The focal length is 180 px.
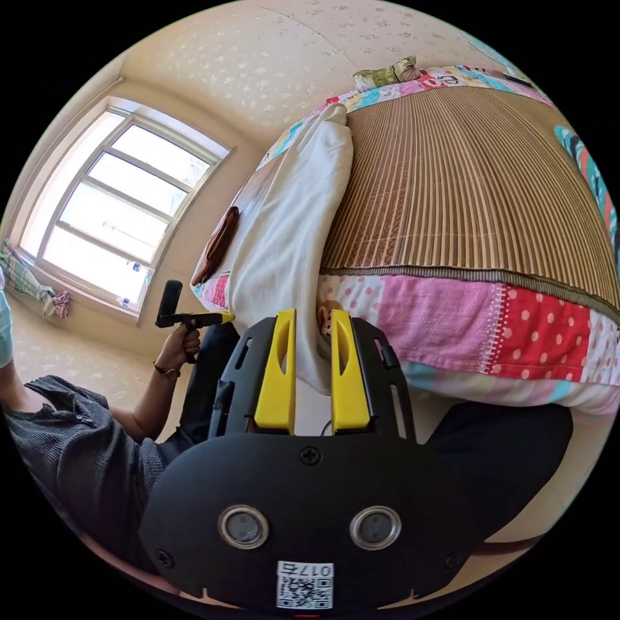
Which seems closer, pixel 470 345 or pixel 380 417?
pixel 380 417

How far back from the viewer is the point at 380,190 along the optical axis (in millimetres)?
221

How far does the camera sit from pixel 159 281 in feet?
3.64

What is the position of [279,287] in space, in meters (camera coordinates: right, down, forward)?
(-0.049, -0.046, 0.285)

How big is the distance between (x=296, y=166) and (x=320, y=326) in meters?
0.53

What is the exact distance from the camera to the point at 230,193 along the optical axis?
4.279 feet

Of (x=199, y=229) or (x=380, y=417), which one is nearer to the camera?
(x=380, y=417)

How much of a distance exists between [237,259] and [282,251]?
7.13 inches

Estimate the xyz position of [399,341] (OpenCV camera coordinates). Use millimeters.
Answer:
(85, 24, 160)

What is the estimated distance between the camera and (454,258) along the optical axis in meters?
0.13

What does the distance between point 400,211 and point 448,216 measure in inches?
2.49

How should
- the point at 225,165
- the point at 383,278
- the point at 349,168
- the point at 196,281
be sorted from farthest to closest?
1. the point at 225,165
2. the point at 196,281
3. the point at 349,168
4. the point at 383,278

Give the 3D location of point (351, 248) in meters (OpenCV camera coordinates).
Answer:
(0.054, -0.089, 0.226)

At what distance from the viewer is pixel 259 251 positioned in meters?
0.38

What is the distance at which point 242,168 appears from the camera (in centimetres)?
130.2

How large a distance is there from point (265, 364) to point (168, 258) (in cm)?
157.4

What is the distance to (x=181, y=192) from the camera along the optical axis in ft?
3.88

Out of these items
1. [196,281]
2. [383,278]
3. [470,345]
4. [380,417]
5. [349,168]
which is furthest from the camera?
[196,281]

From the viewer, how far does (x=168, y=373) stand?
0.33 m

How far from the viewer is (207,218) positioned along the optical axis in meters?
1.24

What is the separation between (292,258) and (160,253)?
1.46 m

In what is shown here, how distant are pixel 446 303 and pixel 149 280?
1.67 metres

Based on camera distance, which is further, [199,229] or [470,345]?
[199,229]
